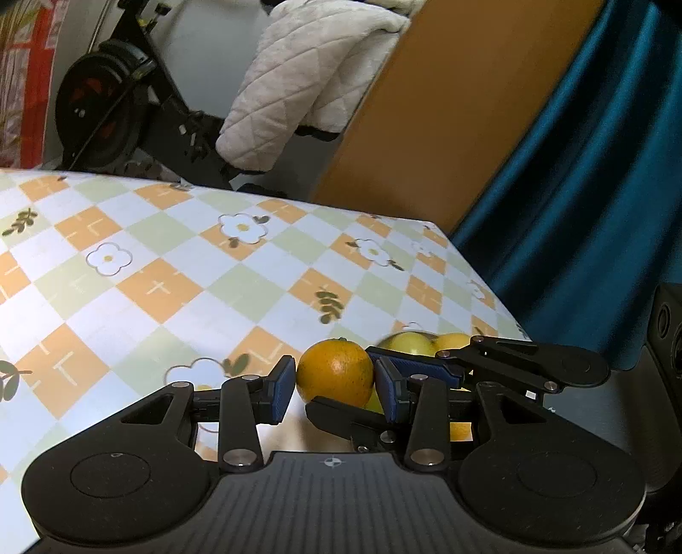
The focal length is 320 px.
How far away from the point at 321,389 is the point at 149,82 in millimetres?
1082

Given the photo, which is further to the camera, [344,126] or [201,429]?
[344,126]

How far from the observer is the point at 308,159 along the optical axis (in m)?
1.01

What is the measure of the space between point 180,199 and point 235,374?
0.748 feet

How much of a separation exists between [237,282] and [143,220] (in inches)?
4.91

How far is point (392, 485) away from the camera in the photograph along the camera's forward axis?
52 mm

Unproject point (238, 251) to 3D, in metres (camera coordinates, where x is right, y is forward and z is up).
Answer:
(-0.098, 0.317, 0.038)

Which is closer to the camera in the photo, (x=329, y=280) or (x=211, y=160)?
(x=329, y=280)

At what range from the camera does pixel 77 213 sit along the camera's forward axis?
240 millimetres

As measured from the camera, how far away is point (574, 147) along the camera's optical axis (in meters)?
0.47

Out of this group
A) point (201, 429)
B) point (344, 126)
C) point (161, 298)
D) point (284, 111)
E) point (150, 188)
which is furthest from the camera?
point (344, 126)

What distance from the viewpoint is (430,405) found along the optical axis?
8.4cm

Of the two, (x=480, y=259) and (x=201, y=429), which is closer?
(x=201, y=429)

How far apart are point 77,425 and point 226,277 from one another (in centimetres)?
18.6

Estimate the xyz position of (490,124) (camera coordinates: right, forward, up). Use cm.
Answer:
(31.4, 52.6, 33.1)

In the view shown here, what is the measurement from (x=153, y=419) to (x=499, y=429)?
0.318 feet

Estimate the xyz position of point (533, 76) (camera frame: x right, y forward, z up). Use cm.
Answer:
(39.9, 44.1, 42.8)

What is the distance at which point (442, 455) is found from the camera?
2.38 inches

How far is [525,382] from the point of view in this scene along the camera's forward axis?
0.13 m

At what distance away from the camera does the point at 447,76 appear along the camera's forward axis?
1.557 feet

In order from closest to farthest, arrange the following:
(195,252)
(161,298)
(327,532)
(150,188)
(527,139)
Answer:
(327,532)
(161,298)
(195,252)
(150,188)
(527,139)

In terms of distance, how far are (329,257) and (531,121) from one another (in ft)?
1.76

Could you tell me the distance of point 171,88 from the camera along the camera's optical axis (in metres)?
0.75
